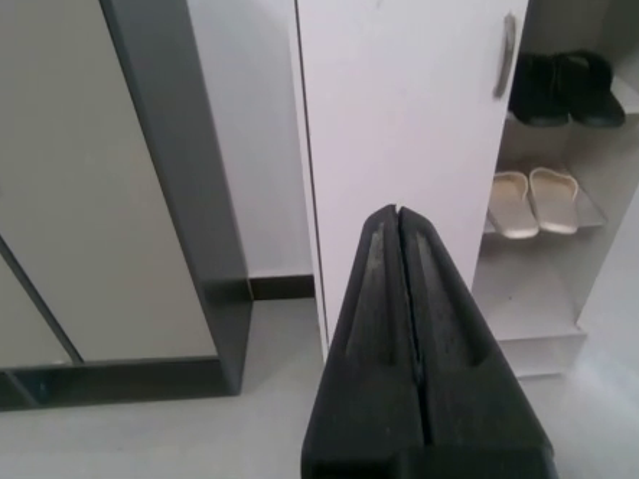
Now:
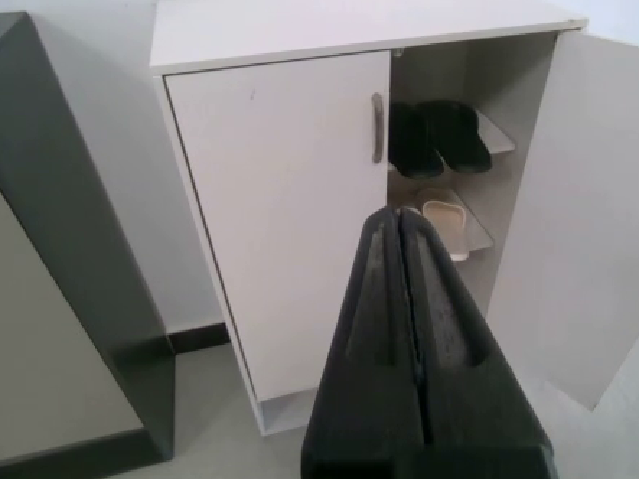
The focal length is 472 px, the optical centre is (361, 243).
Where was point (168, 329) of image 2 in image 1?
[250, 273]
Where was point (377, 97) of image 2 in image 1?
[510, 21]
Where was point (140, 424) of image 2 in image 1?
[215, 353]
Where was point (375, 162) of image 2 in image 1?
[496, 97]
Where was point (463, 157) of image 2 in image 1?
[592, 110]
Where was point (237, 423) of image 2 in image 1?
[305, 375]
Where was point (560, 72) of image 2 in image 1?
out of view
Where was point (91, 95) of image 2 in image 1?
[215, 21]
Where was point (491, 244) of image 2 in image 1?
[602, 222]
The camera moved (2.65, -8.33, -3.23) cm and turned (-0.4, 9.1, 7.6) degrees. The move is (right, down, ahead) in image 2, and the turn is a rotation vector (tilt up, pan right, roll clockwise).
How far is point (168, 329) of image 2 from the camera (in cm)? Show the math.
Match in image 1: (250, 273)
Lens distortion: small
With the camera's turn undone = (250, 273) rotated by (0.4, -9.1, -7.6) degrees = (173, 291)
Shift in y = 291 - 329 = -38 px
Pixels from centre = 291 - 243 = 48 px
Depth = (focal length * move down - pixels from centre * move ahead) / shift = (472 * (-8.33) - 48 * (-3.23)) / (-38) = (-3931.76 - (-155.04)) / (-38) = -3776.72 / (-38) = 99.4 cm
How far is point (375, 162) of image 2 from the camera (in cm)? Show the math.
Match in image 1: (496, 97)
Lens distortion: small
With the camera's turn undone = (496, 97) rotated by (0.4, -9.1, -7.6) degrees = (398, 86)
Shift in y = 86 - 162 = -76 px
Pixels from centre = 86 - 243 = -157 px
Depth = (focal length * move down - pixels from centre * move ahead) / shift = (472 * (-8.33) - (-157) * (-3.23)) / (-76) = (-3931.76 - 507.11) / (-76) = -4438.87 / (-76) = 58.4 cm
